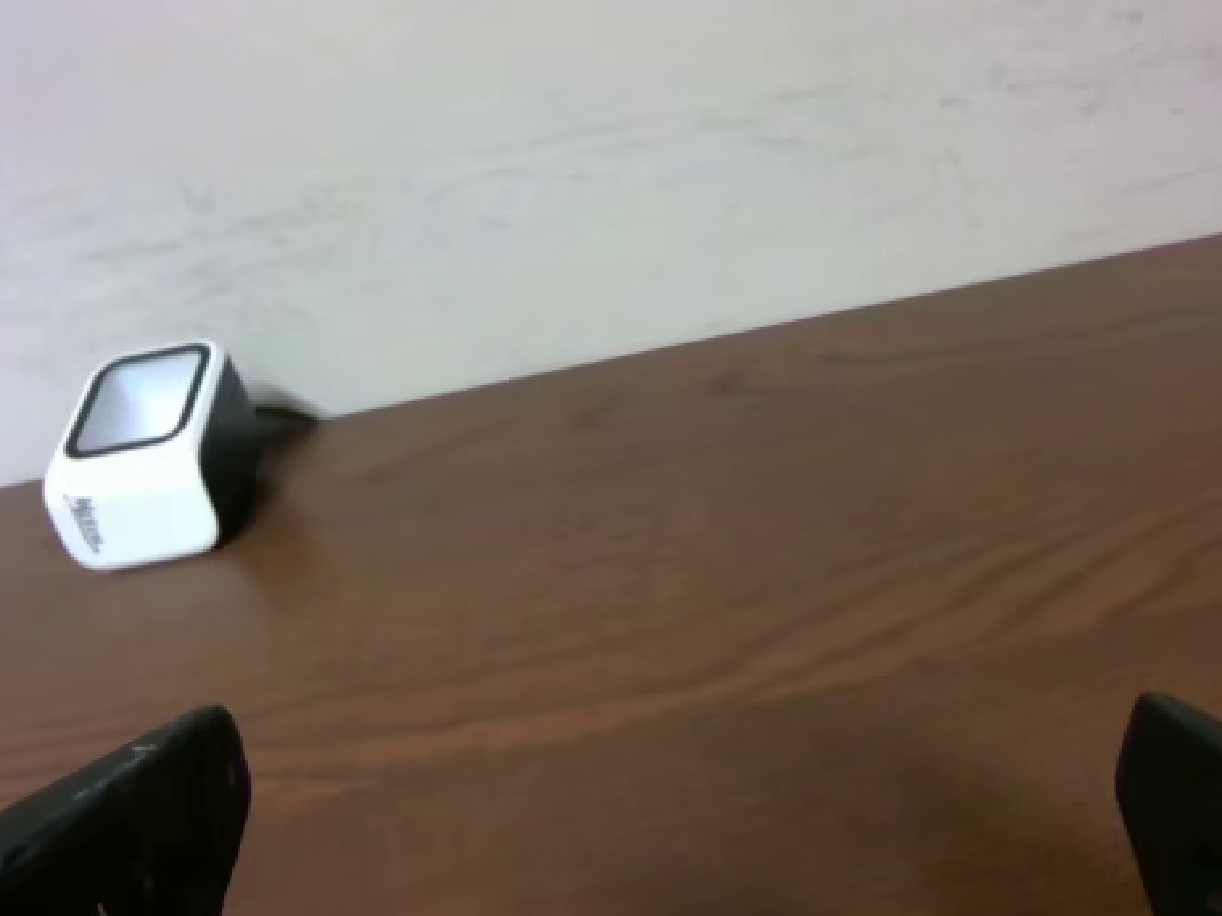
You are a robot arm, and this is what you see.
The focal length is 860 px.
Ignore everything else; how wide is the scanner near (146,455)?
12.4 cm
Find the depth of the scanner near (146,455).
44.9 cm
